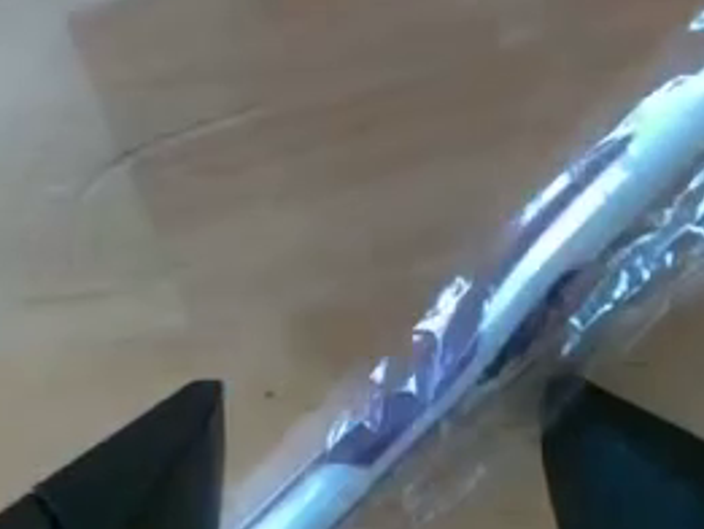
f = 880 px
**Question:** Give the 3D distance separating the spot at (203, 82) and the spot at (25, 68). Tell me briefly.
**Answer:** About 24 mm, straight-line.

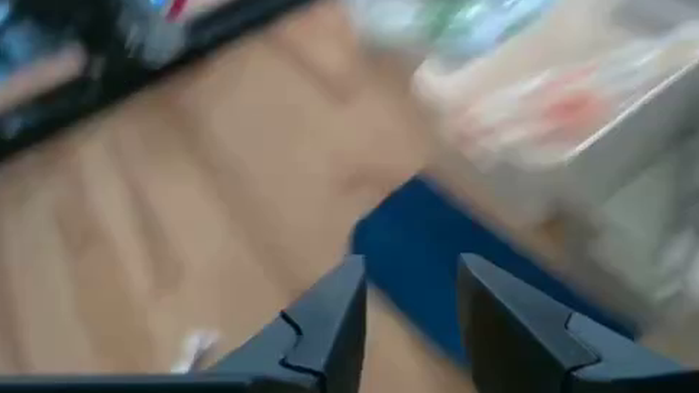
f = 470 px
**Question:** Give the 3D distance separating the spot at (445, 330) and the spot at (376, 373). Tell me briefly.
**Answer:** About 52 mm, straight-line.

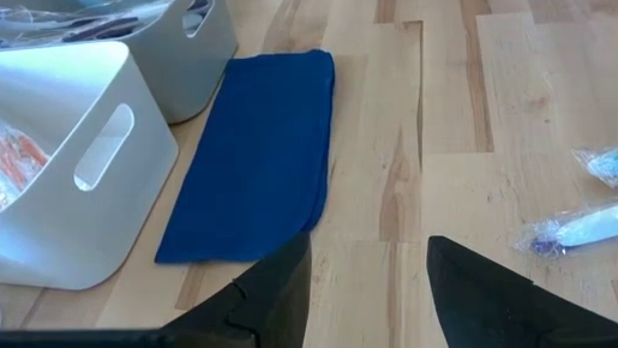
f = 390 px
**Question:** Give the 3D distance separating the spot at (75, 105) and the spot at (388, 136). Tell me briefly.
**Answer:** About 228 mm, straight-line.

